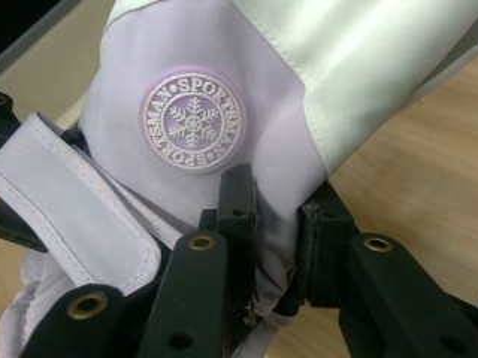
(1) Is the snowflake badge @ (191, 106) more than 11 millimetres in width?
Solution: yes
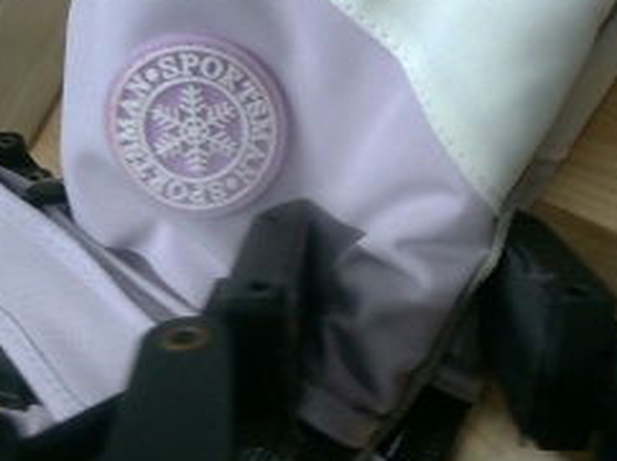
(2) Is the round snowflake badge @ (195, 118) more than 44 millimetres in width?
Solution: no
